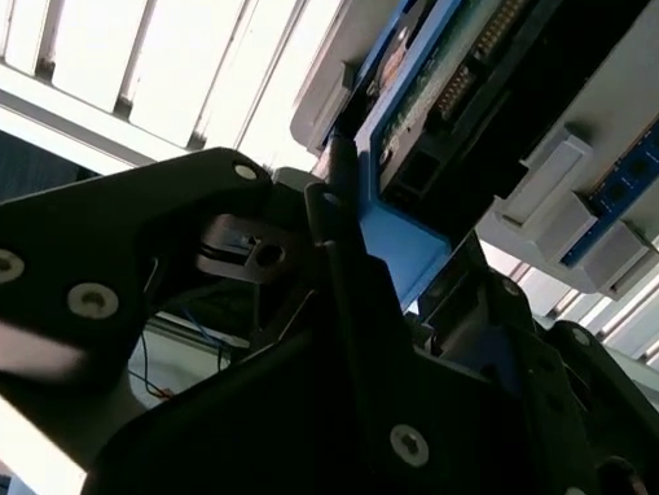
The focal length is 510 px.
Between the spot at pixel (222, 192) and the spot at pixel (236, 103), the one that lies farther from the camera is the spot at pixel (236, 103).
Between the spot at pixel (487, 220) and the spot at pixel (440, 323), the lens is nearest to the spot at pixel (440, 323).
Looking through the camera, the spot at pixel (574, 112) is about 24.0 cm away.
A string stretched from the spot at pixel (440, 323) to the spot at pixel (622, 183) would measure 17.8 cm.
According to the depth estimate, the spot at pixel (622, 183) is 24.6 cm from the camera.
